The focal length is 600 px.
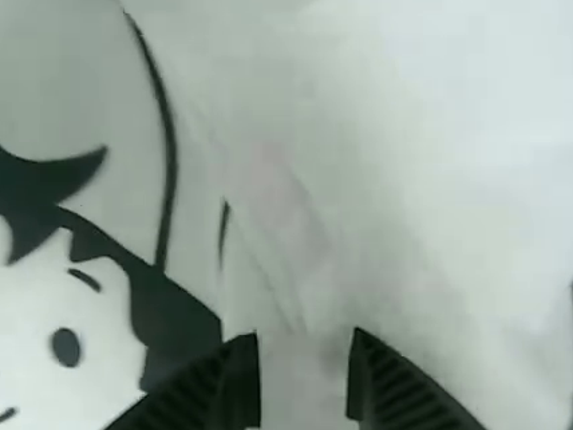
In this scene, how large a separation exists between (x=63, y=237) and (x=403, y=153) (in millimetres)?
82

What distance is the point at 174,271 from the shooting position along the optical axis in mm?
144

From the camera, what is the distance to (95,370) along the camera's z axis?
0.151 metres

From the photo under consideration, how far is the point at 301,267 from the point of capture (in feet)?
0.465

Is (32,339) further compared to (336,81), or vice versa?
(32,339)

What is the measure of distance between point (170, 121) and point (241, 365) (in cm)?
5.6

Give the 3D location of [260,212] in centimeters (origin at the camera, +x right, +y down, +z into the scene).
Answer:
(-0.6, -0.1, 13.9)

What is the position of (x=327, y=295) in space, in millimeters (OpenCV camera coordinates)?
(10, 19, 140)

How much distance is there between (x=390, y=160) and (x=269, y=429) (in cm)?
7.1

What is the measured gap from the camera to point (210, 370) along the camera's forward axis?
115mm

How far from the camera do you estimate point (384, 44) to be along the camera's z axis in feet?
0.407

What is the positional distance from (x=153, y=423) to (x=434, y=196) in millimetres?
76

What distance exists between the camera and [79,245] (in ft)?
0.476

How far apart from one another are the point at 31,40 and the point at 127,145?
0.099 ft

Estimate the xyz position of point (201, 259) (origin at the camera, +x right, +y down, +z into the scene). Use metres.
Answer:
(-0.020, 0.010, 0.142)

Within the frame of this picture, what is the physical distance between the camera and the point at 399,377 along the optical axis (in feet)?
0.373

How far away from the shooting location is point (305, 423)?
0.146 metres

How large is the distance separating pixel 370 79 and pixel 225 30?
3.2 cm

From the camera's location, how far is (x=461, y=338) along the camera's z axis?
133mm

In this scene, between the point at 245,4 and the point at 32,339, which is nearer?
the point at 245,4
